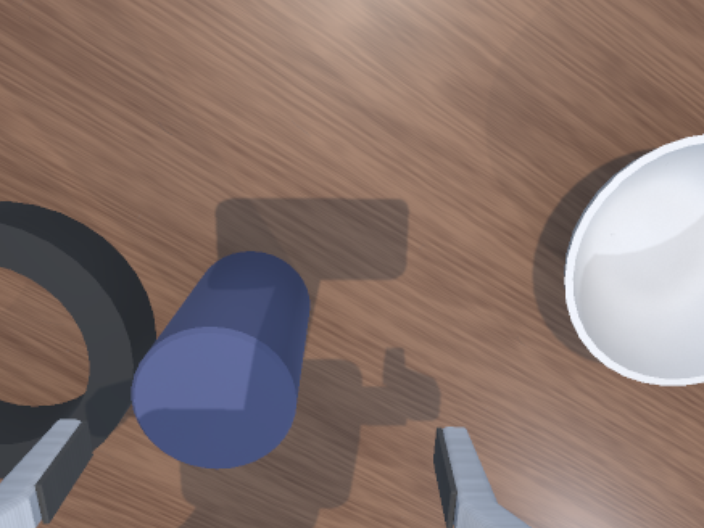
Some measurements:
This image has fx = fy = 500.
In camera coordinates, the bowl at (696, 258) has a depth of 20.5 centimeters.
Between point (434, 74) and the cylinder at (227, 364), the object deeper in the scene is point (434, 74).
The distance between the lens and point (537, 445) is 24.1 centimeters.
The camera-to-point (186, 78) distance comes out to 18.0 centimeters.
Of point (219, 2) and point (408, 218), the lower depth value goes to point (219, 2).
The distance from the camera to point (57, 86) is 18.0 centimeters.
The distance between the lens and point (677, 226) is 20.0 centimeters.
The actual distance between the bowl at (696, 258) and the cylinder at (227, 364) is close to 19.1 centimeters.
